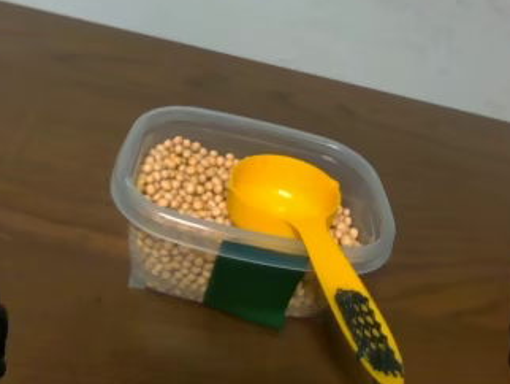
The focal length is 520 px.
Query: Moving forward 40 cm along where it's aimed, does the hand stay short of the tub located at column 181, row 181? Return a boolean.
Result: False
Query: Which way should I jog the tool to line it up with the tub located at column 181, row 181, left or right?
Result: Left
